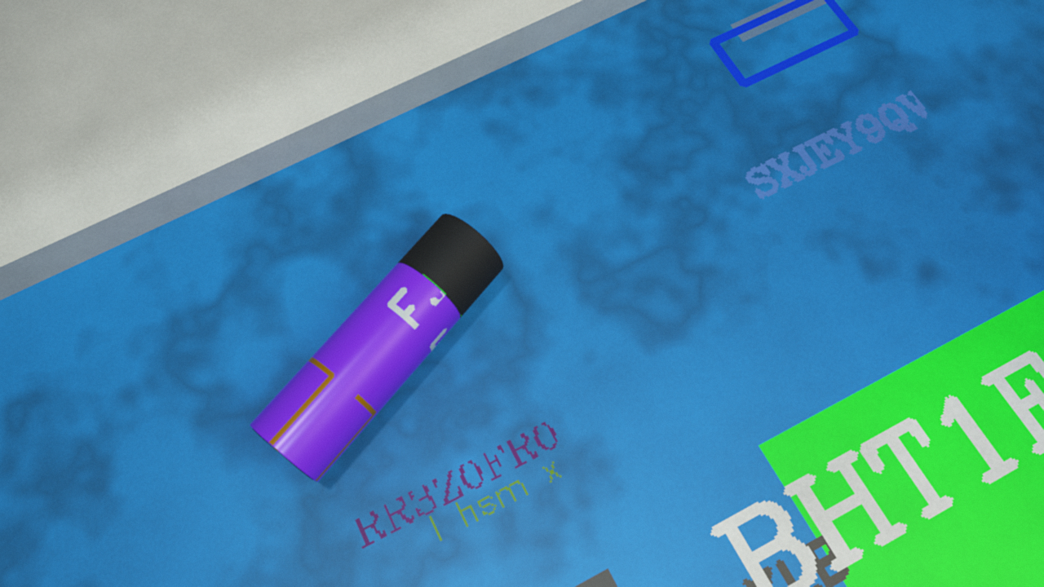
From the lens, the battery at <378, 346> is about 202 mm away.
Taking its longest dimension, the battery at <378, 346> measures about 70 mm.
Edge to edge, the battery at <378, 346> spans 20 mm.
